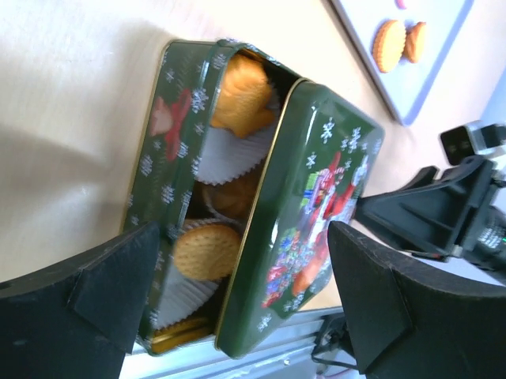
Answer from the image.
Question: gripper to the lid at (x=327, y=142): go left or go right?
(a) right
(b) left
Answer: a

Question: In the direction the fingers point, how far is the lid at (x=327, y=142) ahead of the jaws?
(a) 8.2 centimetres
(b) 5.2 centimetres
Answer: b

Question: For alignment with the tray at (x=405, y=87), would you move the gripper left or right?
(a) left
(b) right
Answer: b

Question: would 10 centimetres of forward travel leave the gripper short of the tray at (x=405, y=87)
(a) No
(b) Yes
Answer: b

